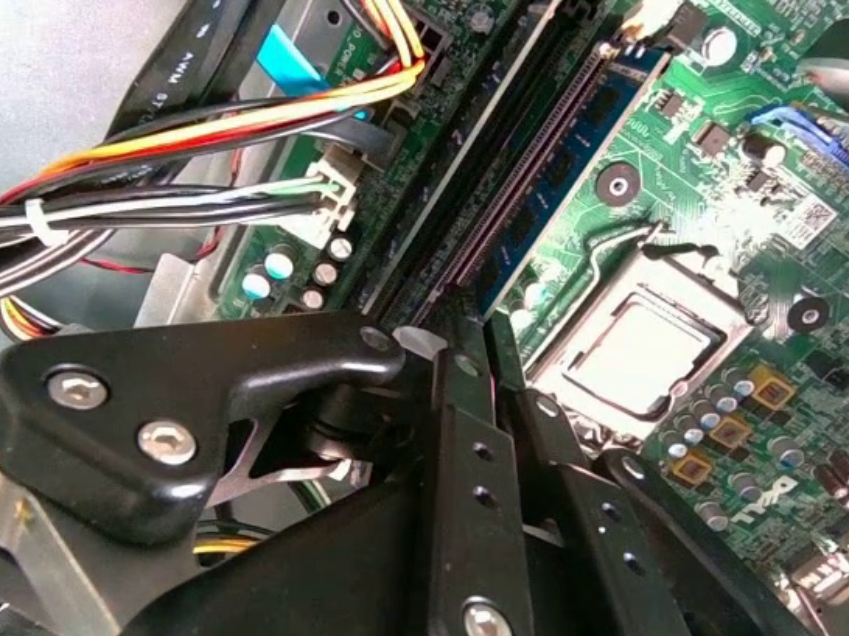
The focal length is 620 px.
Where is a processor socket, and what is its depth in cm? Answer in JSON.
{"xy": [644, 342], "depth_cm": 18.5}
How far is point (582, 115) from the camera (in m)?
0.151
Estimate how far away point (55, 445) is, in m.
0.068
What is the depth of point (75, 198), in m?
0.116
